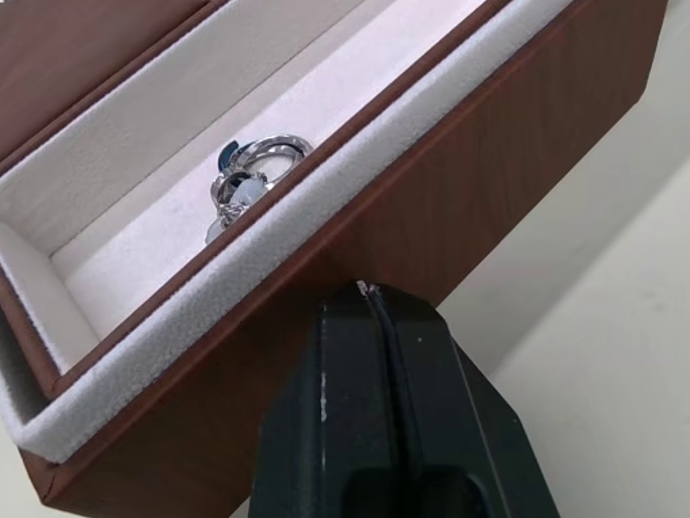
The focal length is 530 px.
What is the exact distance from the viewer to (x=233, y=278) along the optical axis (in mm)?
83

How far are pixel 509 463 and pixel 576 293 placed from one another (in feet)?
0.263

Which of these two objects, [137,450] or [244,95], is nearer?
[137,450]

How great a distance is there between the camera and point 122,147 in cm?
14.0

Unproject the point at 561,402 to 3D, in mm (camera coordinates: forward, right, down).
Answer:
(116, 47, 31)

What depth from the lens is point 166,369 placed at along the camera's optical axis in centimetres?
8.3

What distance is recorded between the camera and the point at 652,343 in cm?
11.8

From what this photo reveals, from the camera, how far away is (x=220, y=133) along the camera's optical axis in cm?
15.7

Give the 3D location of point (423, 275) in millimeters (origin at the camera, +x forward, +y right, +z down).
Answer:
(119, 17, 4)

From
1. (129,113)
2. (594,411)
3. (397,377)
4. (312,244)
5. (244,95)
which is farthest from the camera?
(244,95)

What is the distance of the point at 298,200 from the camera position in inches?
3.24

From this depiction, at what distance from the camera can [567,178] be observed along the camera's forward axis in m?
0.144

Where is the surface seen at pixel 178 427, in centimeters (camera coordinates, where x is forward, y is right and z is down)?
(8.8, -2.8, 2.8)

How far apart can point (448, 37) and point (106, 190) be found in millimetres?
101

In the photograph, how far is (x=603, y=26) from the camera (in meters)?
0.114

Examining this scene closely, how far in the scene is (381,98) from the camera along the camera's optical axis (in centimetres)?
8.9

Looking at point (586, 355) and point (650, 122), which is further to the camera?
point (650, 122)

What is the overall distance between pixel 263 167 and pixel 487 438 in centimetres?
10.2

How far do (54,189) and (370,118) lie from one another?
9.2 centimetres

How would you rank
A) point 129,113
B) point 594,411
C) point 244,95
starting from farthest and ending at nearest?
point 244,95, point 129,113, point 594,411

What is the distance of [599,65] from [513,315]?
0.061 metres

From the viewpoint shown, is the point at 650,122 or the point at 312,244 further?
the point at 650,122

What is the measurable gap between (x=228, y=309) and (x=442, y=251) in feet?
0.176
